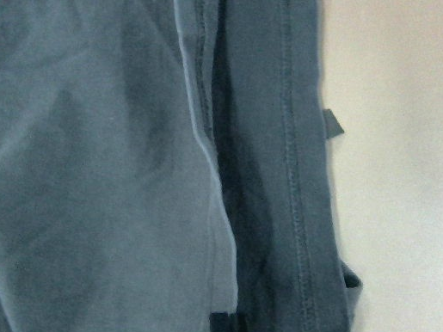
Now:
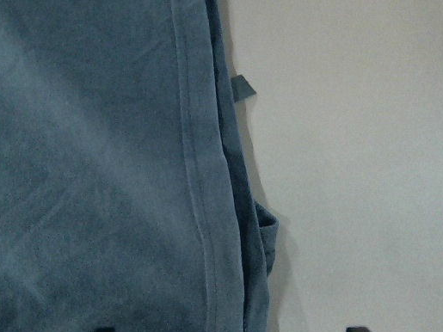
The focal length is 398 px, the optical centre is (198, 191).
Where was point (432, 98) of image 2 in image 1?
out of view
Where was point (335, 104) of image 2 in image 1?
out of view
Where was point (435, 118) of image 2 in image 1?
out of view
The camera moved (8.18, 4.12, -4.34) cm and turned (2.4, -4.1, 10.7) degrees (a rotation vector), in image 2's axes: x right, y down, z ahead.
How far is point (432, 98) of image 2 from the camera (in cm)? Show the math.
Same point in image 1: out of view, so can't triangulate
Depth ≈ 22.9 cm
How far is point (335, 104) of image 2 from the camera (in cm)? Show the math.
Same point in image 1: out of view, so can't triangulate
Depth ≈ 23.9 cm
